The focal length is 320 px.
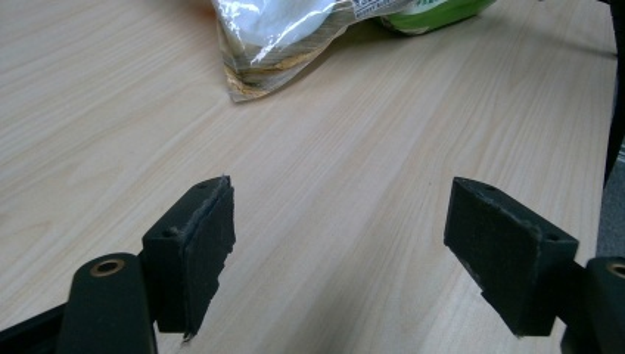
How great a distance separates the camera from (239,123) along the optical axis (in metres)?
0.205

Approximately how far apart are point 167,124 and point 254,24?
0.292 feet

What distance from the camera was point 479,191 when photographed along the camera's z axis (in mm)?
87

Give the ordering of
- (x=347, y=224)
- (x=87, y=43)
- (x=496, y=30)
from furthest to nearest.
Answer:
(x=496, y=30) > (x=87, y=43) > (x=347, y=224)

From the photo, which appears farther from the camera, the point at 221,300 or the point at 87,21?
the point at 87,21

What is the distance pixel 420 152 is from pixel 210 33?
194mm

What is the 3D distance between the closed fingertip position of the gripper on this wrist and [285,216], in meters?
0.061

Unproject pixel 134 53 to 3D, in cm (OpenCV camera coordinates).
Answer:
(-13.5, -9.4, 24.1)

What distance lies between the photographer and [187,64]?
237mm

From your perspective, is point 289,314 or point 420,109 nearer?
point 289,314

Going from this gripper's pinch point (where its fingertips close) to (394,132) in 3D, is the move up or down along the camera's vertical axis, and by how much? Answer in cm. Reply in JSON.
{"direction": "up", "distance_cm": 3.7}

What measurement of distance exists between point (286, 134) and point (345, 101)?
0.167 ft

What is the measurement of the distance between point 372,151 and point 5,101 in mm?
239

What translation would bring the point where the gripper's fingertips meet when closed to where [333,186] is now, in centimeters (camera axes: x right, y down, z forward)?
(0.2, -0.2, 6.6)

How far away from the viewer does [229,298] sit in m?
0.143

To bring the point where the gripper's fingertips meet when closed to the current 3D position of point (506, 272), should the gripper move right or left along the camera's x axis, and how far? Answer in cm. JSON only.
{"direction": "right", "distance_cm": 3.6}

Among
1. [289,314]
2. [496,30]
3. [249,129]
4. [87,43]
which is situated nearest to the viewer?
[289,314]

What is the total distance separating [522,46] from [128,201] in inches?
12.56

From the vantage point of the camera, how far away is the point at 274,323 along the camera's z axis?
5.43 inches

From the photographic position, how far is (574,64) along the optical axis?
0.258 meters

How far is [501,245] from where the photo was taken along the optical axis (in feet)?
0.251

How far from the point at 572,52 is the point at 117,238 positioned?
0.362 metres

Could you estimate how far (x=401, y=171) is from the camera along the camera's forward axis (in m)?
0.187

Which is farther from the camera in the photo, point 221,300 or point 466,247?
point 221,300

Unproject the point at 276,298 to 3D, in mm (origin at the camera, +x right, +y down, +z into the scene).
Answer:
(-16, 55, 144)

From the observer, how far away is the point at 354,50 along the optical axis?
255 mm

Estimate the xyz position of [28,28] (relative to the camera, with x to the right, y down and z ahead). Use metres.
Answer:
(-0.227, -0.119, 0.254)
